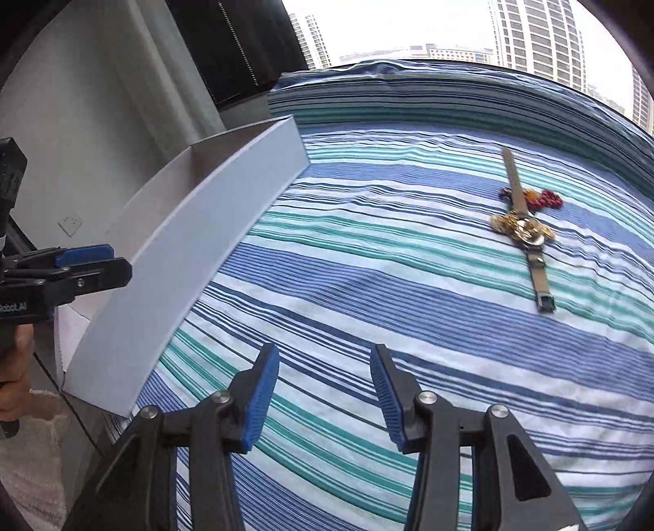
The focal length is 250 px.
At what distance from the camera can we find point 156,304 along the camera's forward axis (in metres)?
0.231

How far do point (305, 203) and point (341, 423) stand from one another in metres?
0.273

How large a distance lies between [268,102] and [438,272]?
659 millimetres

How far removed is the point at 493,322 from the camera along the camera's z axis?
168 millimetres

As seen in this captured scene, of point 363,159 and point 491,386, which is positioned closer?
point 491,386

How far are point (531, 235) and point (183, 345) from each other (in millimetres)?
394

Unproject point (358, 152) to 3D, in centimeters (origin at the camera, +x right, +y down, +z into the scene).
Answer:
(6.0, -22.3, 38.8)

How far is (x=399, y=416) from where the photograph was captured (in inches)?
2.66

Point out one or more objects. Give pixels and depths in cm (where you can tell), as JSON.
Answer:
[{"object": "box wall", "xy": [196, 245], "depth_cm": 26.2}, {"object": "wall socket", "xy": [70, 223]}]

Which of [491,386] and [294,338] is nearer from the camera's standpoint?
[491,386]

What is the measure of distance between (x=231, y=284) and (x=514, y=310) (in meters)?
0.292

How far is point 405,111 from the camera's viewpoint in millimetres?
420

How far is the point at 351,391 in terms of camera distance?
0.572 ft

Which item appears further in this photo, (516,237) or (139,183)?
(139,183)

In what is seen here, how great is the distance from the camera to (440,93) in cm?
35.3

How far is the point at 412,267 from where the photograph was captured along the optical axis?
224mm

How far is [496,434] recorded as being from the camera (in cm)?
5.1

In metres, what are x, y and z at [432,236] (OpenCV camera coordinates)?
(0.112, -0.047, 0.238)
